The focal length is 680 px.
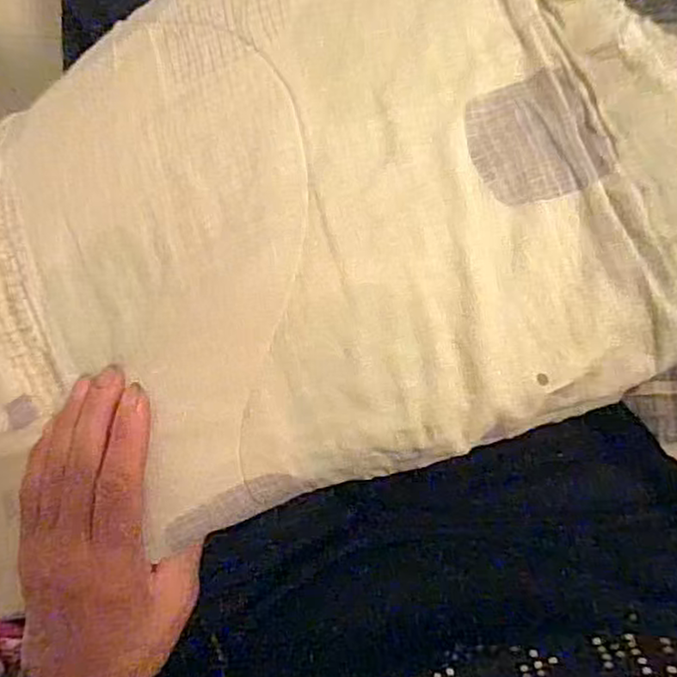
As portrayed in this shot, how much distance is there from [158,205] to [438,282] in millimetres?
133

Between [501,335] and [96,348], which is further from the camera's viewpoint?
[96,348]

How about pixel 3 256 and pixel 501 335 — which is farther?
pixel 3 256

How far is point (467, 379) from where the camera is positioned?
0.932 ft

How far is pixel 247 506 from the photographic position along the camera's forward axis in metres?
0.313

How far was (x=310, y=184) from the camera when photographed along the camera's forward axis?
292mm

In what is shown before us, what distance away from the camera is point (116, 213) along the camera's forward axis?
1.039ft

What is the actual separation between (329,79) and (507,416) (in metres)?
0.167

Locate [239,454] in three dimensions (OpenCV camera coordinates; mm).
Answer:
(-44, 50, 298)

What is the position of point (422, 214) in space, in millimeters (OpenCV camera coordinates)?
(35, -52, 284)

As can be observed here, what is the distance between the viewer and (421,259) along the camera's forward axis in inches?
11.07

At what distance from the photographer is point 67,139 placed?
1.114 feet

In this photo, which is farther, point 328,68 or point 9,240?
point 9,240

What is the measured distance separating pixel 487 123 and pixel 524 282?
73 millimetres

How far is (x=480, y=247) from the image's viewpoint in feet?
0.924

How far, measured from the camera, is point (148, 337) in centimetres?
31.8

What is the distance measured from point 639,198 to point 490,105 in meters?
0.074

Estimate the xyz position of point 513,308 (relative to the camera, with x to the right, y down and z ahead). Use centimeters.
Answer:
(7.0, -1.3, 28.1)

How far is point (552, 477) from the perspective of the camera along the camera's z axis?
404 millimetres

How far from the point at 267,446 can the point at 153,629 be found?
0.376 ft

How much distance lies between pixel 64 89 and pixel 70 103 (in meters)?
0.017
